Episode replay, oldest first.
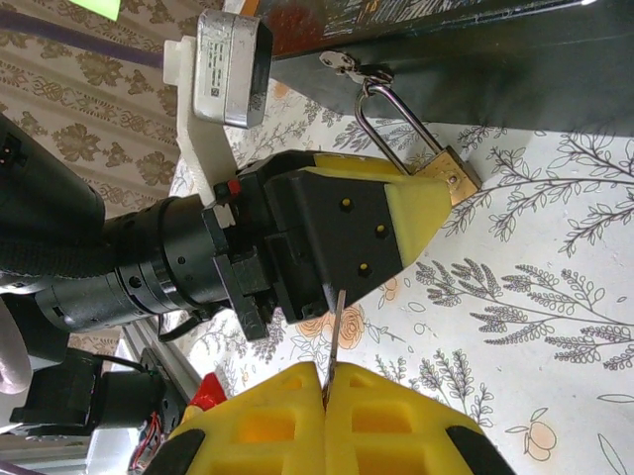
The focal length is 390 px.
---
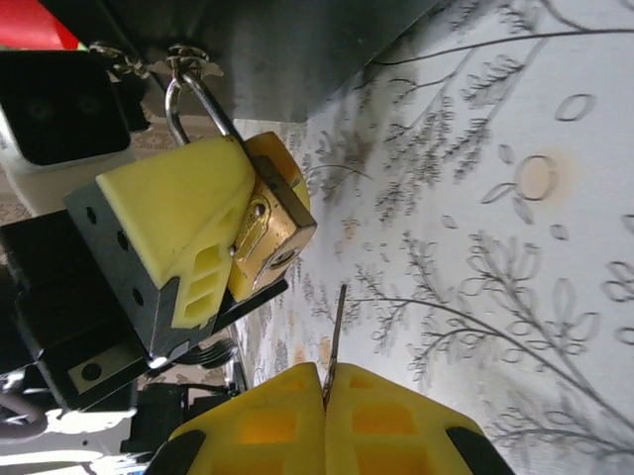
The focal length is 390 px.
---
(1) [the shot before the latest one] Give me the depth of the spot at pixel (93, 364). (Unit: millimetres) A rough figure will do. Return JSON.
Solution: {"estimate_mm": 420}
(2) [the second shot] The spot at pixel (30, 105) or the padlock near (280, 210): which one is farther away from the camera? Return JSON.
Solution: {"estimate": "spot at pixel (30, 105)"}
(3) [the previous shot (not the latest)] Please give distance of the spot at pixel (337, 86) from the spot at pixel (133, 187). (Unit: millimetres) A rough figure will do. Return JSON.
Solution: {"estimate_mm": 623}
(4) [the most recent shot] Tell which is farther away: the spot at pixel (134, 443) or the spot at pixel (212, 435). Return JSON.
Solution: {"estimate": "spot at pixel (134, 443)"}
